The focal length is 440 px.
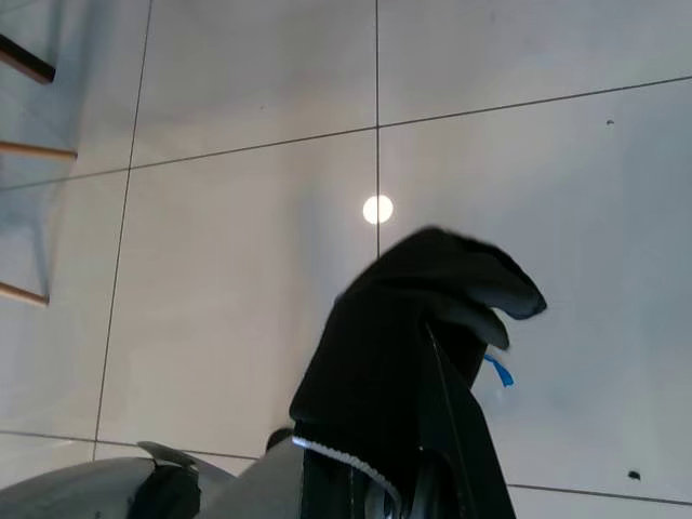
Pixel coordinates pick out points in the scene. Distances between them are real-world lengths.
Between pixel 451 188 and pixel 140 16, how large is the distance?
0.95 metres

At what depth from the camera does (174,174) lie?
3.187 ft

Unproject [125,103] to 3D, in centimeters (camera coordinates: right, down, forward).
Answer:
(-54.5, -38.0, 107.0)

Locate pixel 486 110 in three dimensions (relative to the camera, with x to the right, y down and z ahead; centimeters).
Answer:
(25.1, -26.2, 77.8)

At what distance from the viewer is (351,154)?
844 mm

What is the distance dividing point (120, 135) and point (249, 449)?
78.8 cm

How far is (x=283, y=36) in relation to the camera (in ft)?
3.15

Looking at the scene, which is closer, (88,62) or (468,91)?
(468,91)

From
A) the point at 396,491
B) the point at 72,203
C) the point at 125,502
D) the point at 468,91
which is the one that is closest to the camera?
the point at 396,491

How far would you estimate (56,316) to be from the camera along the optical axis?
1006mm

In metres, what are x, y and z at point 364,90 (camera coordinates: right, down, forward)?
(0.038, -0.332, 0.865)

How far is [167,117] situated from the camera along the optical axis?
1.01 meters

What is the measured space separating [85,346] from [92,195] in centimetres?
35.8

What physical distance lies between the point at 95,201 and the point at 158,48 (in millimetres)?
411

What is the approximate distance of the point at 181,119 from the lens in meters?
1.00

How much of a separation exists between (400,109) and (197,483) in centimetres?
70.3

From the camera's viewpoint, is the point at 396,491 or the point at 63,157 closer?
the point at 396,491

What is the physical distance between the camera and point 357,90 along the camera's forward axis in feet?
2.86

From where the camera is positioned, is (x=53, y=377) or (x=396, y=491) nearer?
(x=396, y=491)

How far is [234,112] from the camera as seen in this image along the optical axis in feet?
3.13

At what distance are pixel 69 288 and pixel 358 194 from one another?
717 mm

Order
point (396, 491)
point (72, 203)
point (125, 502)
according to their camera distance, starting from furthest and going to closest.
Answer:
point (72, 203)
point (125, 502)
point (396, 491)

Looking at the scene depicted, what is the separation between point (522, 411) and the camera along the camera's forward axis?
2.190ft
